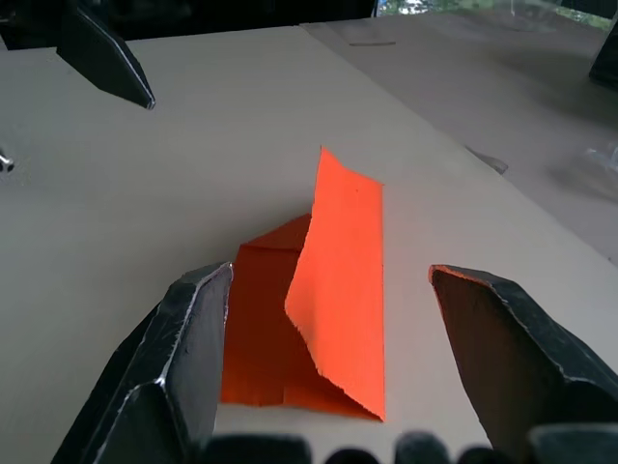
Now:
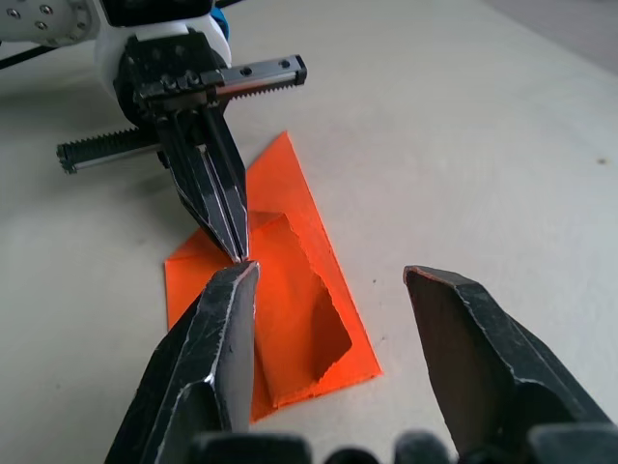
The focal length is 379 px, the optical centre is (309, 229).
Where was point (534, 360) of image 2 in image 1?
on the gripper
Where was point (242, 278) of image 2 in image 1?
on the gripper
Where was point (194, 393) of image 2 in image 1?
on the gripper
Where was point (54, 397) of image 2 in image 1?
out of view
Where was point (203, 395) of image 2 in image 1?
on the gripper
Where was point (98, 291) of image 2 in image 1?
out of view
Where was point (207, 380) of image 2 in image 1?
on the gripper
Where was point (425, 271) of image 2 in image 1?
on the gripper
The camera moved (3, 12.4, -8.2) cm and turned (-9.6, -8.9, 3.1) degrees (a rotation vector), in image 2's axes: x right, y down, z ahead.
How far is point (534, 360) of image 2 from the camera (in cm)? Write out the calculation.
In image 1: it moves with the camera, so can't triangulate
Depth by eye: about 6.0 cm
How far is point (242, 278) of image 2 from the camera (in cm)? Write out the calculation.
In image 1: it moves with the camera, so can't triangulate
Depth by eye: about 8.3 cm
